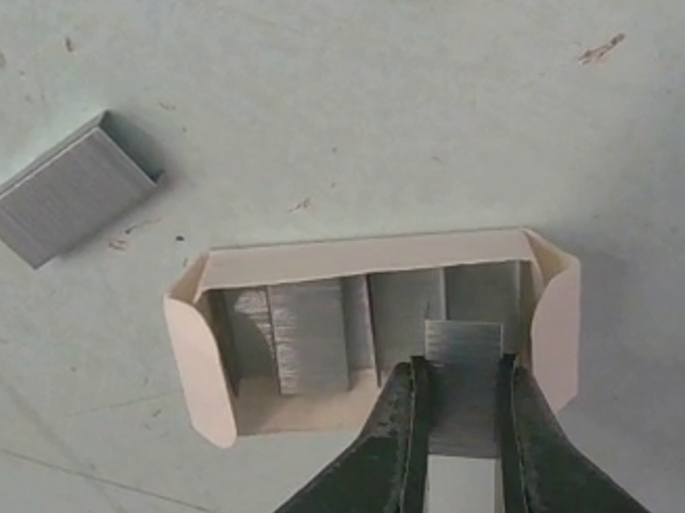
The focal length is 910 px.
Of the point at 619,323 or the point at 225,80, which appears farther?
the point at 619,323

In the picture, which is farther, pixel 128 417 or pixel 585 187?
pixel 128 417

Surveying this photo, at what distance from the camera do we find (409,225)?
153 millimetres

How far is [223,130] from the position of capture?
0.474 ft

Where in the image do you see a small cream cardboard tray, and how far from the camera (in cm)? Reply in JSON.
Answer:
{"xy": [197, 350], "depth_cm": 14.9}

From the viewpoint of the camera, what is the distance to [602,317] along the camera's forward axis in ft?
0.530

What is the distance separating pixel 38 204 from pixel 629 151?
0.093 metres

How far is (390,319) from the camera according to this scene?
0.161 m

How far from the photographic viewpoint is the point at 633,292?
0.158 m

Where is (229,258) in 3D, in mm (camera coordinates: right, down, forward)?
(-18, 0, 153)

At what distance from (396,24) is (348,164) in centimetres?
2.4

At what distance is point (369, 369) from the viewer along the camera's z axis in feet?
0.535

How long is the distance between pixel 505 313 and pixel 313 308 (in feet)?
0.113

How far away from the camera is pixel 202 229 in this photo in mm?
154

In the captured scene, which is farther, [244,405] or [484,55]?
[244,405]

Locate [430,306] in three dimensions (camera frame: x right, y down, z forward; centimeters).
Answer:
(1.6, 0.9, 15.8)

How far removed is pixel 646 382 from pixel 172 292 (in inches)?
3.55

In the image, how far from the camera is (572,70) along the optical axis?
0.137 m
